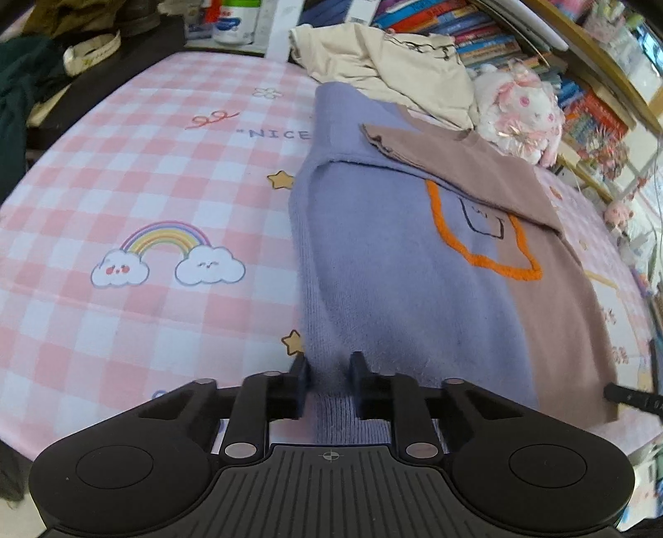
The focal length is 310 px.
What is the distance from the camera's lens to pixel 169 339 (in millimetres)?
155

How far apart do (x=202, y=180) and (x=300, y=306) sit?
0.441 feet

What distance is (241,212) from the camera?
0.712 feet

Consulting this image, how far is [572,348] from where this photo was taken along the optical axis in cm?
23.9

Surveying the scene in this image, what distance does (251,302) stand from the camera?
183 mm

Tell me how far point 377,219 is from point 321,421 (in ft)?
0.54

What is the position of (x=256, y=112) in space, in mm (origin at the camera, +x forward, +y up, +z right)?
(304, 195, -86)

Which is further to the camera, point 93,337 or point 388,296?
point 388,296

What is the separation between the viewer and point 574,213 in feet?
1.51

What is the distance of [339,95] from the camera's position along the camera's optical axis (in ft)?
1.05

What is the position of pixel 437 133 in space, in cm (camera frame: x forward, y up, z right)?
(39.3, 22.0, 15.2)

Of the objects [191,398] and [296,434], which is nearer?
[191,398]

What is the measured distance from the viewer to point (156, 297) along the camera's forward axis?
16.5 cm

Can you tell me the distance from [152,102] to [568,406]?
53.7cm

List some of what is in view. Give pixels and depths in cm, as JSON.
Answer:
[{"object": "sweater", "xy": [397, 265], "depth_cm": 22.5}, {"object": "pink checked tablecloth", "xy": [137, 174], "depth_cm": 21.0}, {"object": "crumpled cream garment", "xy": [385, 70], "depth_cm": 40.4}]

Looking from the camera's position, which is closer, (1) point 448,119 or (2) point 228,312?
(2) point 228,312

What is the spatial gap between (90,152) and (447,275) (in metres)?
0.35

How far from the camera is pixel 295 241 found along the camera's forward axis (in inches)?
8.11
